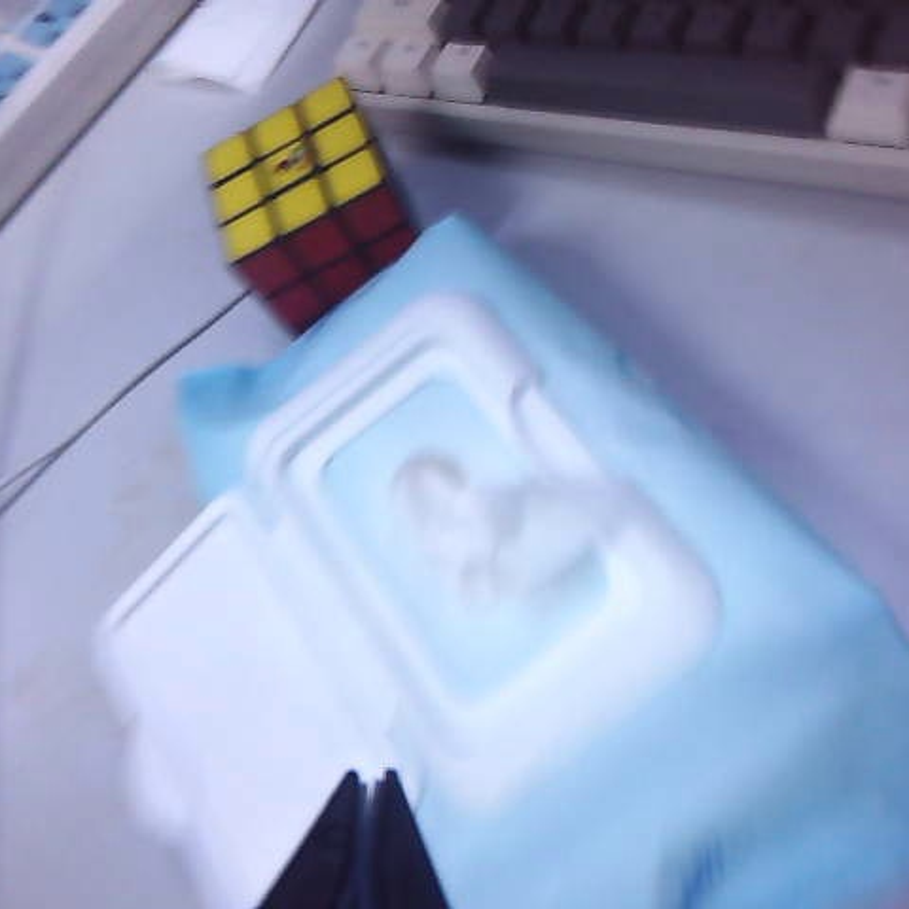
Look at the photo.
1. Shift the hand to face the keyboard at 904,99: how much over and up or down (centimeters)?
13.0 centimeters to the right / 4.0 centimeters up.
